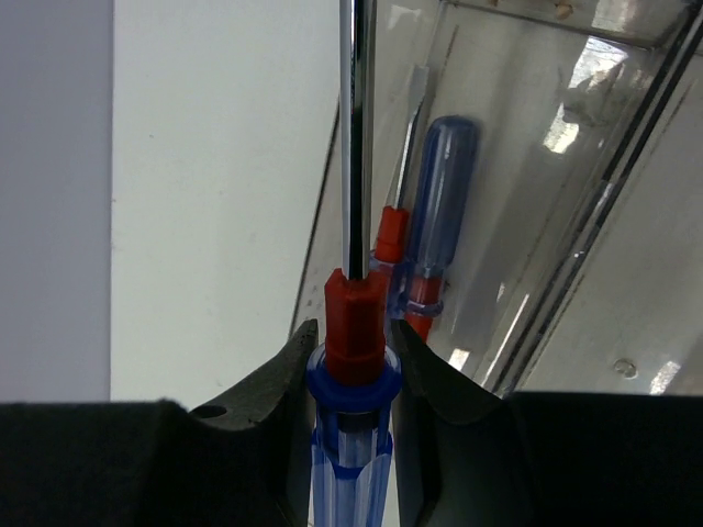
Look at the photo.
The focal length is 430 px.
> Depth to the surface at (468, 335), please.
19.7 cm
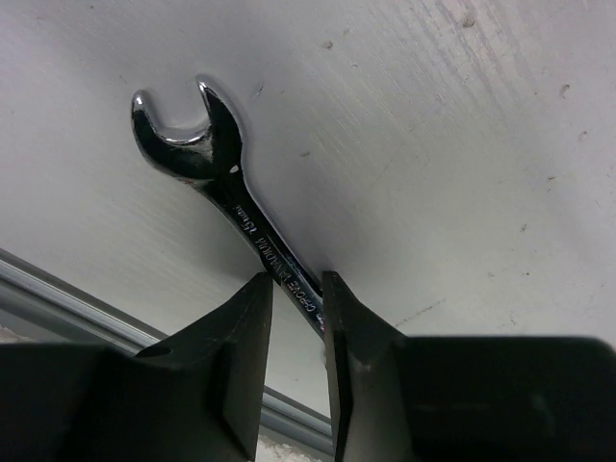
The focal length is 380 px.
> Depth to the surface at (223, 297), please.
15.4 cm
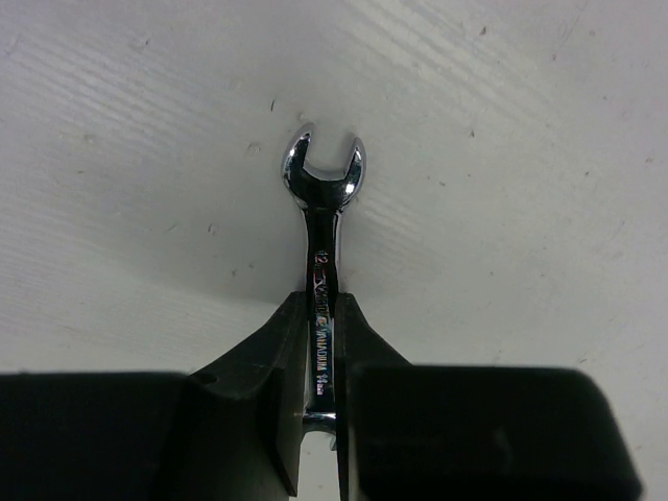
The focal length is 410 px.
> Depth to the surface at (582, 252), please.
15.1 cm
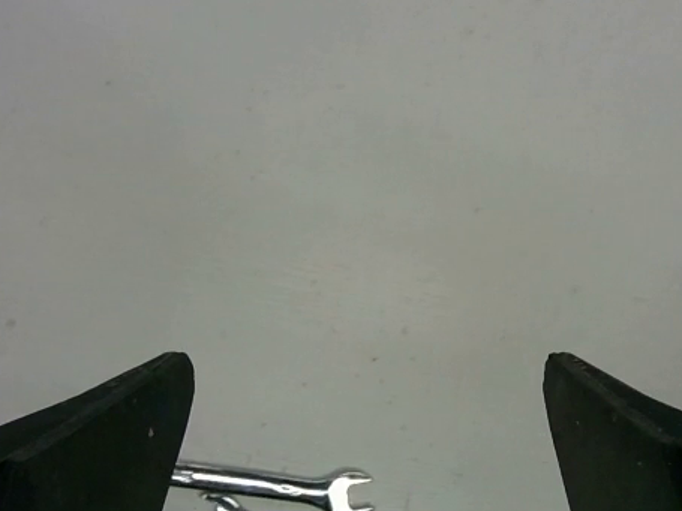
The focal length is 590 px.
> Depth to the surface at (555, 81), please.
45.6 cm
